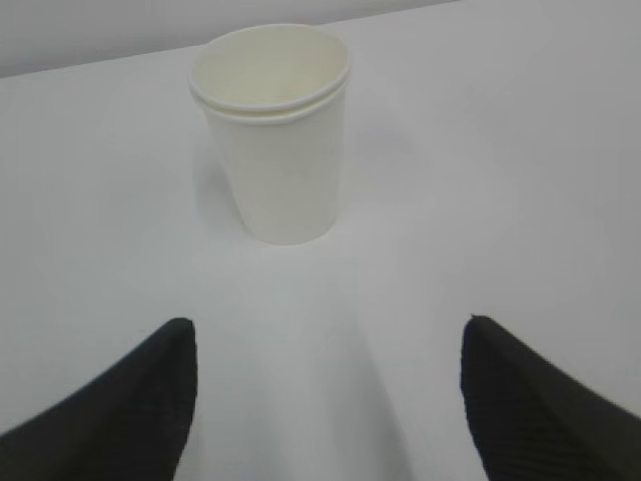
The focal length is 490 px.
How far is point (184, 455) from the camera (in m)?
0.177
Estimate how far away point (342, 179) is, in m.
0.286
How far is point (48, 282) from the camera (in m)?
0.241
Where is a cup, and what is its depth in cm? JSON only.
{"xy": [267, 84], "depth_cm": 24.3}
